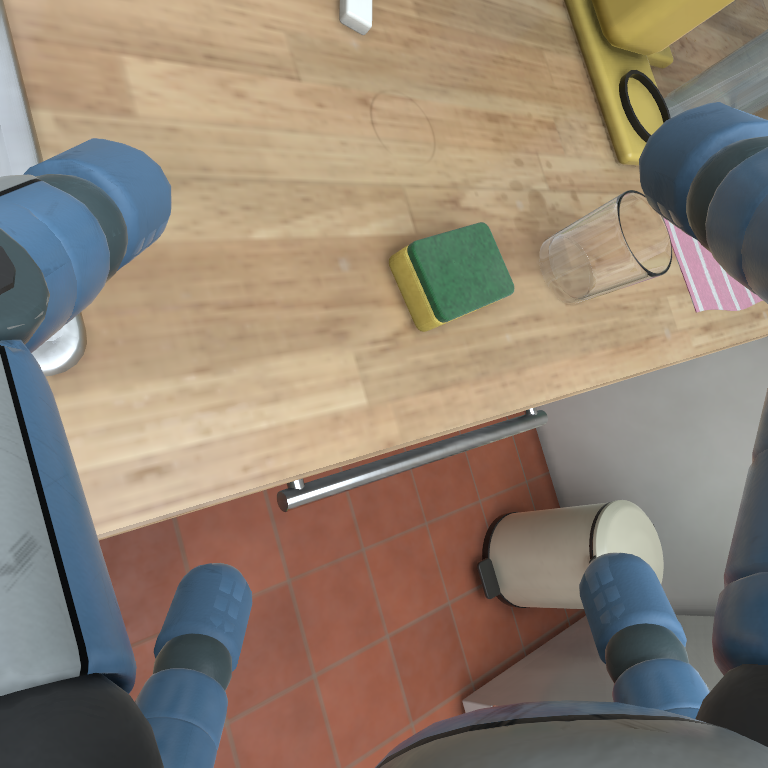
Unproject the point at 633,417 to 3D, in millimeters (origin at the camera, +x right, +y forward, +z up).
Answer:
(651, 1712, -87)

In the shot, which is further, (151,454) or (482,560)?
(482,560)

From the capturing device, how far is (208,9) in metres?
0.464

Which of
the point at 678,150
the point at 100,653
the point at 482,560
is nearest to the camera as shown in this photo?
the point at 100,653

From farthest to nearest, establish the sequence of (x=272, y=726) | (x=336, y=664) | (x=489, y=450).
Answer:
(x=489, y=450)
(x=336, y=664)
(x=272, y=726)

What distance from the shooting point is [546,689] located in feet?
4.842

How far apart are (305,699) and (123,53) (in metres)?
1.255

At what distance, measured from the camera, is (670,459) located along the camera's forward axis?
65.10 inches

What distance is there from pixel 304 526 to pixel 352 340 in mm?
1028

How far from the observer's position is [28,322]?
73 mm

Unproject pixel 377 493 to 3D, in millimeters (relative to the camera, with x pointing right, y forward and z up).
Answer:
(-15, 1564, -261)

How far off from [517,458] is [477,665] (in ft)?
1.866

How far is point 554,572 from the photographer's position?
1.528m

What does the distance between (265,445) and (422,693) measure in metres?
1.296

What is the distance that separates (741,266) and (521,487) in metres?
1.832

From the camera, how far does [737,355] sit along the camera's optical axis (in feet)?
4.887

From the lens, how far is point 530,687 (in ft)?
4.952

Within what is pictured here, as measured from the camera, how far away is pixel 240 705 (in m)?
1.258

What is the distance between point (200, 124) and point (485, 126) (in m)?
0.299

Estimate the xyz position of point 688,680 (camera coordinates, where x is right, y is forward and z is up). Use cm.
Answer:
(6.7, 14.4, -6.5)

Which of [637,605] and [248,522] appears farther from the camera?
[248,522]

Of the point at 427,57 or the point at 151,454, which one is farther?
the point at 427,57

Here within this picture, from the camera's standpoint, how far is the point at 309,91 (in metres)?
0.502
